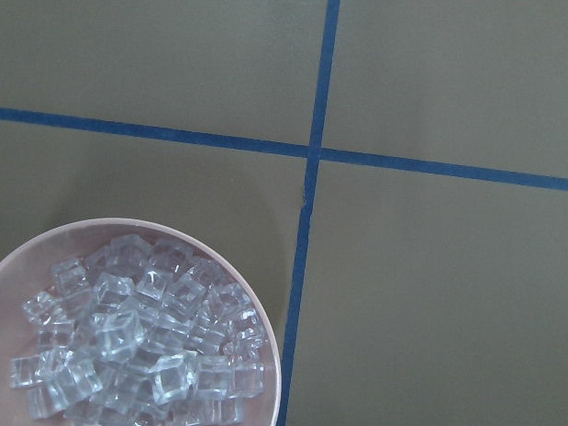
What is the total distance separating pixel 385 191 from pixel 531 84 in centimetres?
15.0

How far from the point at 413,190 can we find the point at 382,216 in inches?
1.32

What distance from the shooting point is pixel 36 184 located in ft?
1.153

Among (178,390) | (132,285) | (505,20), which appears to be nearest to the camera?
(178,390)

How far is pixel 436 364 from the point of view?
1.170 feet

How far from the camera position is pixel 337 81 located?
1.143 feet

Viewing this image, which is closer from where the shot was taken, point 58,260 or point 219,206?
point 58,260

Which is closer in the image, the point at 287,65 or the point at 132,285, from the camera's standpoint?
the point at 132,285

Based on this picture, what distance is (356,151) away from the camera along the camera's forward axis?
0.351 m

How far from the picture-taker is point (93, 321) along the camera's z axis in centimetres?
30.3

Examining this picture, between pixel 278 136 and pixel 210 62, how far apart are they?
0.267ft

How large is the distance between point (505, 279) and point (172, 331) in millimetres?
271

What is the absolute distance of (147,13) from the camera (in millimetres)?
347

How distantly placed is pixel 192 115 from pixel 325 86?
0.367 ft

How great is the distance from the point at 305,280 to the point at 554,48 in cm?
28.3

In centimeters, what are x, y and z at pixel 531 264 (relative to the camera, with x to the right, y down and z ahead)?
(20.8, 4.4, 35.4)

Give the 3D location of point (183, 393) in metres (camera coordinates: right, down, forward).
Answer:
(-0.066, 0.120, 0.283)

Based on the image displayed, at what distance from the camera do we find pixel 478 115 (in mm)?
349

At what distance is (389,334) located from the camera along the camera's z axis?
0.356 metres

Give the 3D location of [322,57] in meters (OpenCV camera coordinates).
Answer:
(0.032, -0.128, 0.348)

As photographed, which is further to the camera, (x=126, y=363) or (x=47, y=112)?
(x=47, y=112)

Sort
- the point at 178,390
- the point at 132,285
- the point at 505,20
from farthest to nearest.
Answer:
the point at 505,20, the point at 132,285, the point at 178,390

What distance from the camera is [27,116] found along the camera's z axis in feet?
1.147
